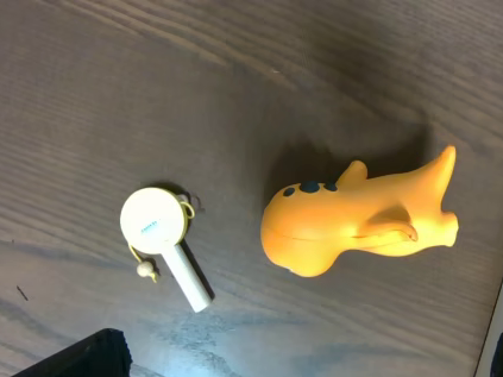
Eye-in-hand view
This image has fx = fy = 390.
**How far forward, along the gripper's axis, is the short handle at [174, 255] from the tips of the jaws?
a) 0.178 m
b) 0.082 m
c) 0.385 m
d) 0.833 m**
a

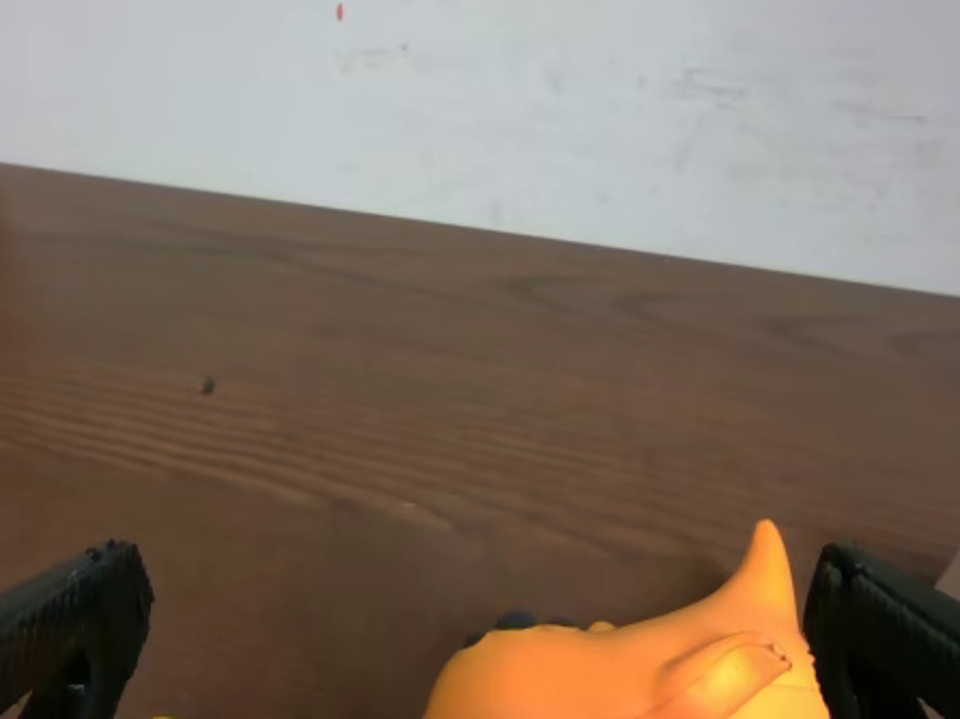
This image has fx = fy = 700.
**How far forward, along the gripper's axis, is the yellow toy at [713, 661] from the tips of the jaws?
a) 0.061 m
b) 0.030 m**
a

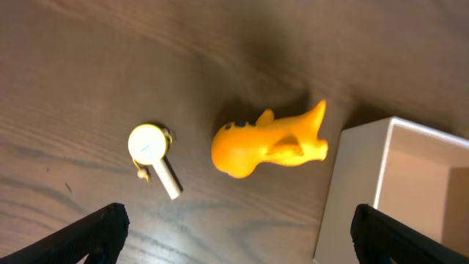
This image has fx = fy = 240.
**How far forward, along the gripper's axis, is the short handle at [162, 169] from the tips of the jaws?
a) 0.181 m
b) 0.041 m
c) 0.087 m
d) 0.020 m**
a

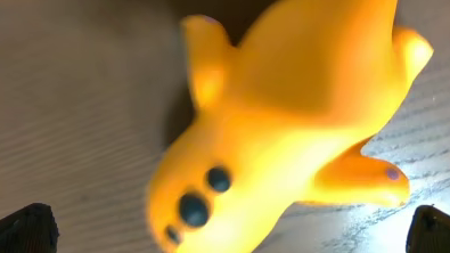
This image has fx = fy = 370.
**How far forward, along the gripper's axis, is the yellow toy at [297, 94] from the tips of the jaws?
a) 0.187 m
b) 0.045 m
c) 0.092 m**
b

